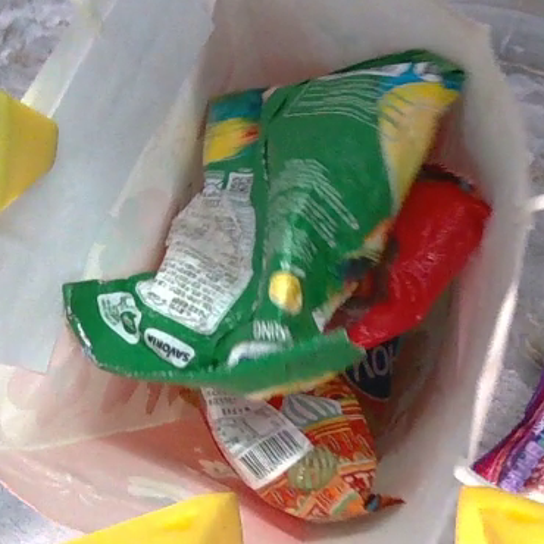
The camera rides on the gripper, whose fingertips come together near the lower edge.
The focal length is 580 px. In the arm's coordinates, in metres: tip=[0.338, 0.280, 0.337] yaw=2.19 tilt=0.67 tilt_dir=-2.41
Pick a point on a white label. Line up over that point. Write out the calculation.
White label: pixel (260, 440)
Where the gripper would land: (379, 464)
Offset right in the picture ≈ -0.046 m
Offset up in the picture ≈ 0.012 m
Picture right, in the arm's axes = (cos(yaw), sin(yaw)) = (cos(2.19), sin(2.19)) = (-0.580, 0.814)
Picture up, in the arm's axes = (-sin(yaw), cos(yaw)) = (-0.814, -0.580)
Move = offset right × picture right + offset up × picture up = -0.046 × (-0.580, 0.814) + 0.012 × (-0.814, -0.580) = (0.017, -0.044) m
Target = tip + move = (0.338, 0.280) + (0.017, -0.044) = (0.355, 0.236) m
Distance to move = √(0.017² + (-0.044)²) = 0.047 m
Already lined up (within 0.02 m)? 0.047 ≥ 0.02, so no
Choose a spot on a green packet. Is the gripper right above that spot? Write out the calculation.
Green packet: pixel (333, 163)
Where the gripper would land: (379, 464)
Offset right in the picture ≈ -0.009 m
Offset up in the picture ≈ 0.099 m
Picture right, in the arm's axes = (cos(yaw), sin(yaw)) = (cos(2.19), sin(2.19)) = (-0.580, 0.814)
Picture up, in the arm's axes = (-sin(yaw), cos(yaw)) = (-0.814, -0.580)
Move = offset right × picture right + offset up × picture up = -0.009 × (-0.580, 0.814) + 0.099 × (-0.814, -0.580) = (-0.075, -0.065) m
Target = tip + move = (0.338, 0.280) + (-0.075, -0.065) = (0.263, 0.215) m
Distance to move = √((-0.075)² + (-0.065)²) = 0.099 m
Lined up (within 0.02 m)? 0.099 ≥ 0.02, so no
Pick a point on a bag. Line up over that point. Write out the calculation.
Bag: pixel (183, 27)
Where the gripper would land: (379, 464)
Offset right in the picture ≈ -0.067 m
Offset up in the picture ≈ 0.166 m
Picture right, in the arm's axes = (cos(yaw), sin(yaw)) = (cos(2.19), sin(2.19)) = (-0.580, 0.814)
Picture up, in the arm's axes = (-sin(yaw), cos(yaw)) = (-0.814, -0.580)
Move = offset right × picture right + offset up × picture up = -0.067 × (-0.580, 0.814) + 0.166 × (-0.814, -0.580) = (-0.096, -0.151) m
Target = tip + move = (0.338, 0.280) + (-0.096, -0.151) = (0.242, 0.129) m
Distance to move = √((-0.096)² + (-0.151)²) = 0.179 m
Already lined up (within 0.02 m)? 0.179 ≥ 0.02, so no
